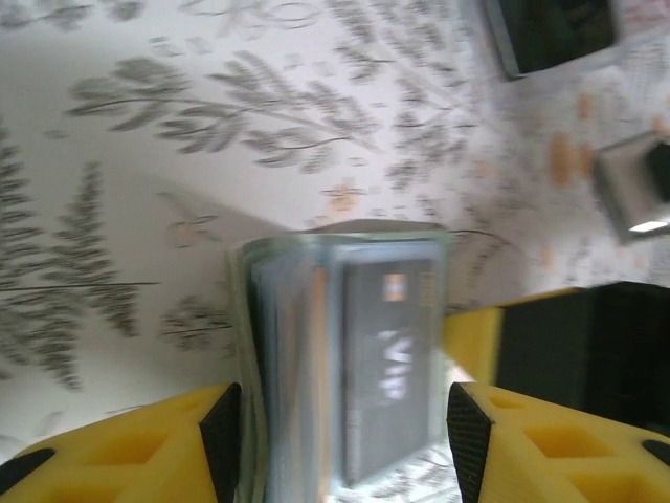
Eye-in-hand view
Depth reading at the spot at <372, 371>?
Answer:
About 16.2cm.
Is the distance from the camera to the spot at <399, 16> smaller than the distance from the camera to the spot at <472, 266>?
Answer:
Yes.
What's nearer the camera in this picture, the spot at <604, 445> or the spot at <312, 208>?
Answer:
The spot at <604, 445>.
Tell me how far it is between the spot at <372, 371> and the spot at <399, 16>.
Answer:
About 15.1cm.
